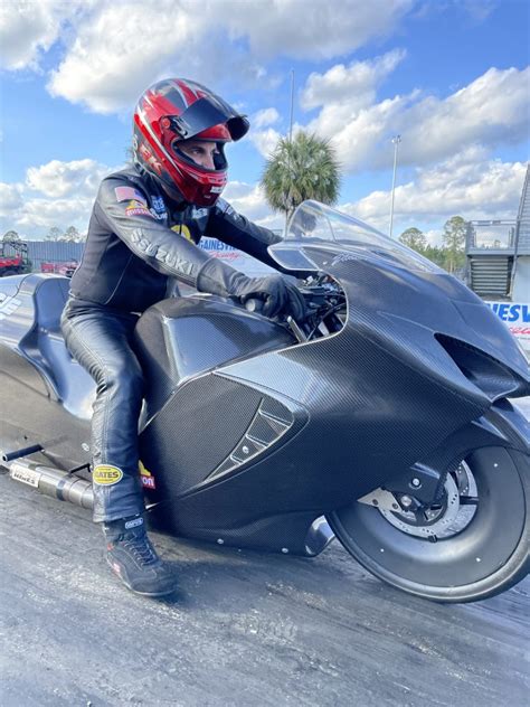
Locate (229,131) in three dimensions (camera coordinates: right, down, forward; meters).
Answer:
(-0.16, -1.03, 2.53)

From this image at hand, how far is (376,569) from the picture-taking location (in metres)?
2.26

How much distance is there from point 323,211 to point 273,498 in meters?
1.29

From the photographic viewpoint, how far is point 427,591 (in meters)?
2.18

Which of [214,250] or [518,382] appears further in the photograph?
[214,250]

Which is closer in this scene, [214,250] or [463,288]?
[463,288]

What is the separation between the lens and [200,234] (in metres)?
2.96

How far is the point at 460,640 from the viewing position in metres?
2.02

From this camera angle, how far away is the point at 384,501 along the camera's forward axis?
86.4 inches

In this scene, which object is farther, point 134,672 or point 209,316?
point 209,316

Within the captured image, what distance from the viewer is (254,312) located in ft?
6.63

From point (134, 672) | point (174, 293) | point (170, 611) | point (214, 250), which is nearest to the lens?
point (134, 672)

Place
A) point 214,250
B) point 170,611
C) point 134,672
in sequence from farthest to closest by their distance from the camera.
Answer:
point 214,250, point 170,611, point 134,672

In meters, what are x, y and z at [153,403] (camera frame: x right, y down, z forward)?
(-0.47, 0.21, 2.31)

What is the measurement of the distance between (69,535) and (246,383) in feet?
4.52

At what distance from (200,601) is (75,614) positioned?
48cm

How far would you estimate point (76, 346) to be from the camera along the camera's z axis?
2.52 meters

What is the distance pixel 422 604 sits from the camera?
2.22 m

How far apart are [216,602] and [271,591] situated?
0.24 meters

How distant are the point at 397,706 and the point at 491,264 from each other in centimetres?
2279

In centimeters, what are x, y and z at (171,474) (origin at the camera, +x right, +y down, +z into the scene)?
(-39, 51, 229)

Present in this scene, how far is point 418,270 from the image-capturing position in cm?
215

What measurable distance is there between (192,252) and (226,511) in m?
1.05
